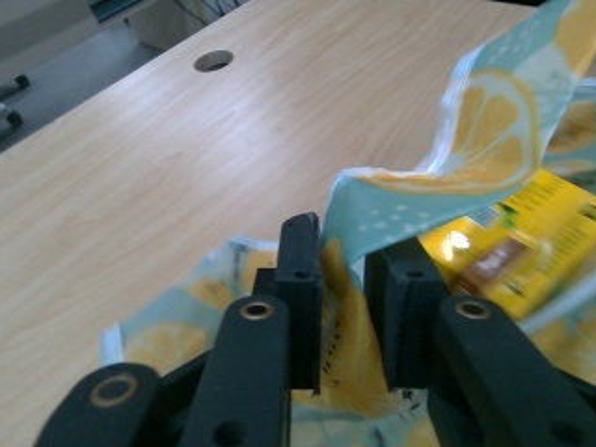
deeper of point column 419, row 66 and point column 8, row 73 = Point column 8, row 73
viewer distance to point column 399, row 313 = 78 mm
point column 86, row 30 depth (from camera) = 1321 mm
